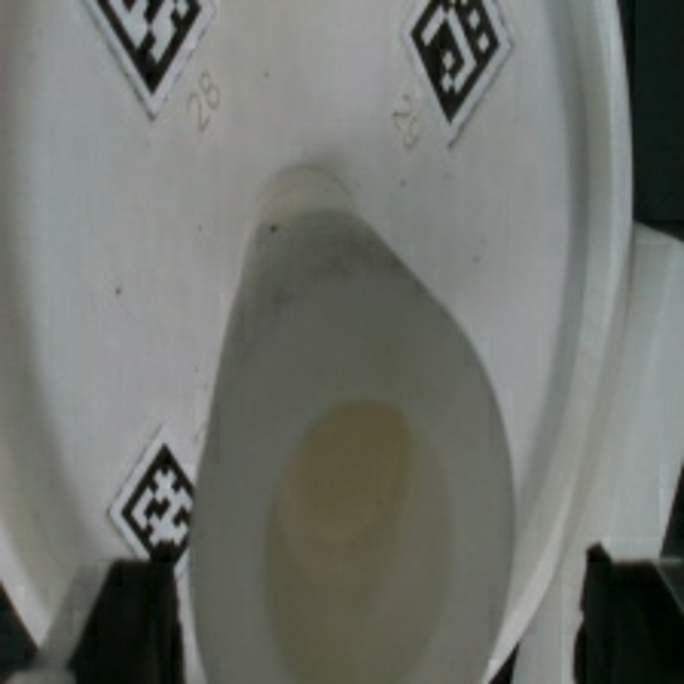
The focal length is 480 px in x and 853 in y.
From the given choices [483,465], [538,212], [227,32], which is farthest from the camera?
[538,212]

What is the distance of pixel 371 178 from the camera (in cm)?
15.0

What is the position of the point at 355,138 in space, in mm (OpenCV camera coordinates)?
(3, -34, 148)

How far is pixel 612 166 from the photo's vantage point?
151mm

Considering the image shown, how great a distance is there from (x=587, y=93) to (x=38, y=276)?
16.9 cm

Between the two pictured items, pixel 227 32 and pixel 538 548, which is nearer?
pixel 227 32

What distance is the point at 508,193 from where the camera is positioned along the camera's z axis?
15.7 centimetres

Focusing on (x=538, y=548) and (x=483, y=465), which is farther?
(x=538, y=548)

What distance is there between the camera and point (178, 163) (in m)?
0.142

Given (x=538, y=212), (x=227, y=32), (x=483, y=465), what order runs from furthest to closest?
(x=538, y=212) > (x=227, y=32) > (x=483, y=465)

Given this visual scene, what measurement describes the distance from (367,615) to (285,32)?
101 millimetres

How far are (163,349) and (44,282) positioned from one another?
35 mm

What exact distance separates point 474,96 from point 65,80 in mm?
119

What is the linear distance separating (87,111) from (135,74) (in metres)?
0.015

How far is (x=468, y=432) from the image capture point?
0.063 meters

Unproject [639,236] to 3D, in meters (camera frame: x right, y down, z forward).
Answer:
(0.094, -0.018, 0.155)

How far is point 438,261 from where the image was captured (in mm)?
158

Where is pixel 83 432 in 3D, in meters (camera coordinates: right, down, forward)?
(-0.082, 0.017, 0.151)

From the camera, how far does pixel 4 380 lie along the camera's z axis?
0.468ft

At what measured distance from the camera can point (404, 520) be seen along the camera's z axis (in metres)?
0.076

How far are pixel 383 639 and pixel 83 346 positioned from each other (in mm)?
116

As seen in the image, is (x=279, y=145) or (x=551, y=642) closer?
(x=279, y=145)

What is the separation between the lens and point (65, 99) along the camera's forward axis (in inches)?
5.31
